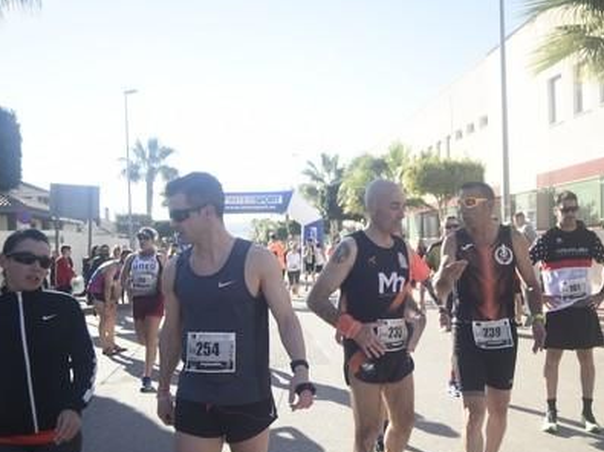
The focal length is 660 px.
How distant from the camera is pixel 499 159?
82.6 feet

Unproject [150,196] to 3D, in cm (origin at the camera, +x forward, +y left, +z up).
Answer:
(6685, 1435, 275)

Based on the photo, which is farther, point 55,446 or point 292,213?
point 292,213

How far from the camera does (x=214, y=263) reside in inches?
122

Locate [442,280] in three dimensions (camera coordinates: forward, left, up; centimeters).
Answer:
(415, -90, -35)

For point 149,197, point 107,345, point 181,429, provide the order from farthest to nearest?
point 149,197
point 107,345
point 181,429

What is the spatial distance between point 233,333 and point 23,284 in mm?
963

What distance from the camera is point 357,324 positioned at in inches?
139

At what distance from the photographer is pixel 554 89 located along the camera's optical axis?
1978 cm

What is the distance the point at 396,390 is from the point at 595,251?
2.74 m

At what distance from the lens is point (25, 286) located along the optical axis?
3148 millimetres

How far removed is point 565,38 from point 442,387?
6.16 metres

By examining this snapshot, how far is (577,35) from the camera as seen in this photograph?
1027cm

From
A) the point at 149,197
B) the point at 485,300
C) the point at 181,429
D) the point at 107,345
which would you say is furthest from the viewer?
the point at 149,197

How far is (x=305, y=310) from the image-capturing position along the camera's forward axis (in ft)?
59.2

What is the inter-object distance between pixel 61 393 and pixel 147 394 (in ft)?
16.6

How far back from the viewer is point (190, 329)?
121 inches

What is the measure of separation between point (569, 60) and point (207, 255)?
15.5 meters

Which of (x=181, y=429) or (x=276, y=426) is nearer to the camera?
(x=181, y=429)

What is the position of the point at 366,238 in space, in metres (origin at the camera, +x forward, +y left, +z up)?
(3.78, -0.37, -0.08)

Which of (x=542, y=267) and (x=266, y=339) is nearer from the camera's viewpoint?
(x=266, y=339)

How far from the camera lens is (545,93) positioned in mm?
20062

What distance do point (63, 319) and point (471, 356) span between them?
2.29 meters
